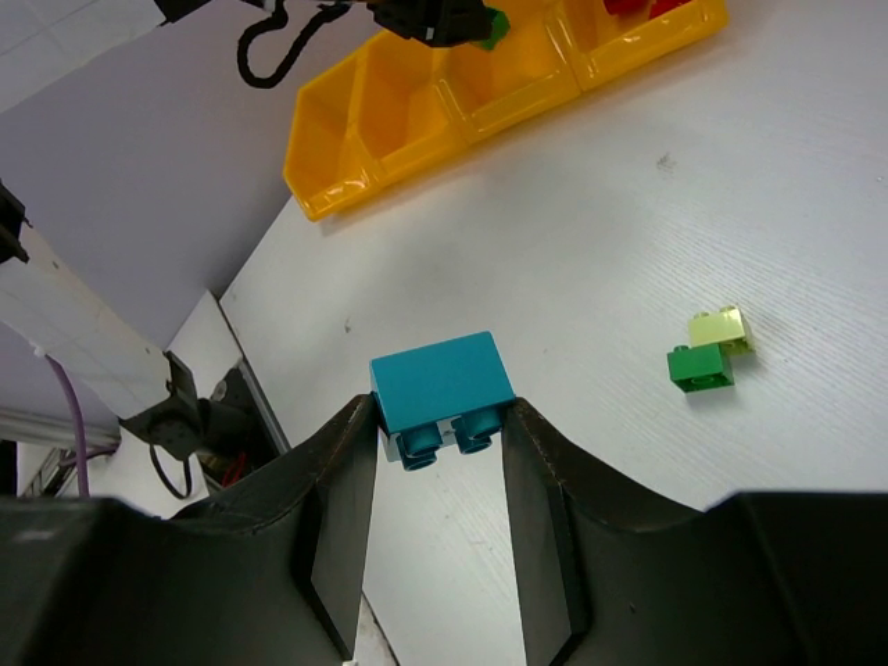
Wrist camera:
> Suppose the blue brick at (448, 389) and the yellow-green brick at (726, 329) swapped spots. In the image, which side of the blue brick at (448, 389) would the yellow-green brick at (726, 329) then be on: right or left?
Left
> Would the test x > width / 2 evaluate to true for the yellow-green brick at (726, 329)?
Yes
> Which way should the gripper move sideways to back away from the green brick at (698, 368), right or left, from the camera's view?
Left
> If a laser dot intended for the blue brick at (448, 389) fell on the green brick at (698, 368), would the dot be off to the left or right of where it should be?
Right
